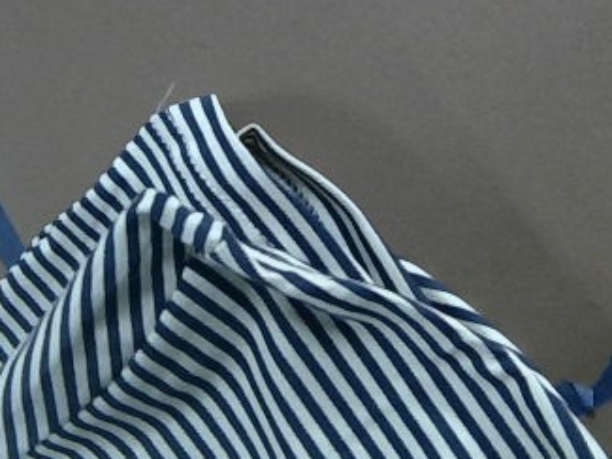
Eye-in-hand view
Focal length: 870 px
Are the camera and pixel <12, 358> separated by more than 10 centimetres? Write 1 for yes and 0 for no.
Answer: 1
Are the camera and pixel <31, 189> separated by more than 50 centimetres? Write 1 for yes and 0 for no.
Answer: 0
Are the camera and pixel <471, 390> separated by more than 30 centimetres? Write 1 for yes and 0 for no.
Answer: 0
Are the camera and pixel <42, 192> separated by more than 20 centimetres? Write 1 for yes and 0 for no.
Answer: 1
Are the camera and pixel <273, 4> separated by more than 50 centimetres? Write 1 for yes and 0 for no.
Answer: 0
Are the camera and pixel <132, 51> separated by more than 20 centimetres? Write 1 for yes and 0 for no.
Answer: 1
